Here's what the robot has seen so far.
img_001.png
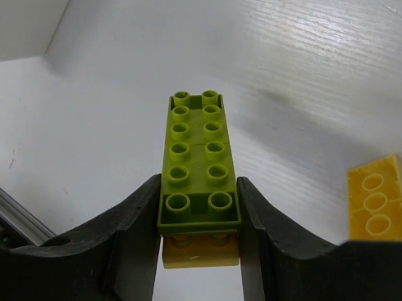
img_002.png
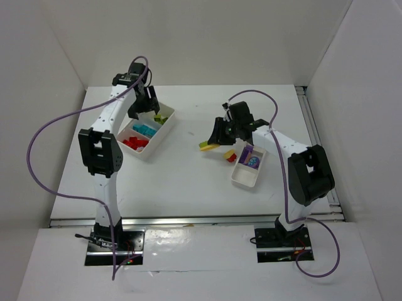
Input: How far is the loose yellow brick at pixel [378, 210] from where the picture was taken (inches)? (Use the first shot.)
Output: About 6.7 in.
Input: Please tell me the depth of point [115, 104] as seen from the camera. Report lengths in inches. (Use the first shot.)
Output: It's roughly 12.5 in from the lens.
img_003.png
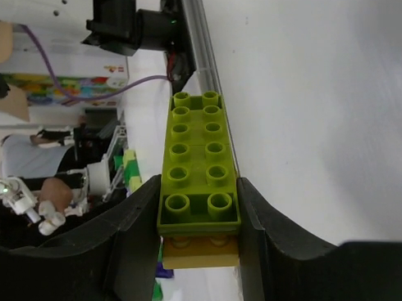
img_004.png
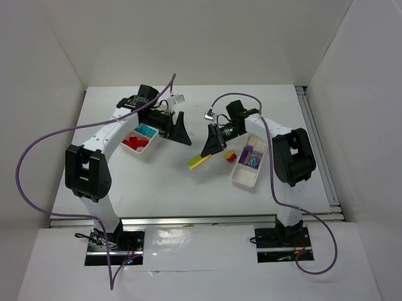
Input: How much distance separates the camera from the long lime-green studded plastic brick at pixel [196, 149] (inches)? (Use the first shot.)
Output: 5.9 in from the camera.
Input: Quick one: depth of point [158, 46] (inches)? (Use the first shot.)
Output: I'd estimate 10.6 in.
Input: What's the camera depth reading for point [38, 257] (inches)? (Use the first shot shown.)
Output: Looks like 1.7 in.
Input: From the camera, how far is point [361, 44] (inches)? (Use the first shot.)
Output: Its depth is about 7.2 in.
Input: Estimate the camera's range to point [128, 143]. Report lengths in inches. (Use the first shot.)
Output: Estimated at 12.7 in.
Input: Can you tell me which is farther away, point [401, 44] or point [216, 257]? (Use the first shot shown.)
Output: Point [401, 44].
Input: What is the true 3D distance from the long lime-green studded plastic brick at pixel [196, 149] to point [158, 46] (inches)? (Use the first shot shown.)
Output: About 6.0 in.
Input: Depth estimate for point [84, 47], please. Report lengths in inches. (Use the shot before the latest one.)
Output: Maybe 32.2 in.
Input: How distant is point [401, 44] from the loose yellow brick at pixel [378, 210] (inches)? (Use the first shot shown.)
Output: Around 3.7 in, point to point.
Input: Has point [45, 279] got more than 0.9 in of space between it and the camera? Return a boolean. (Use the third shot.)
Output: true
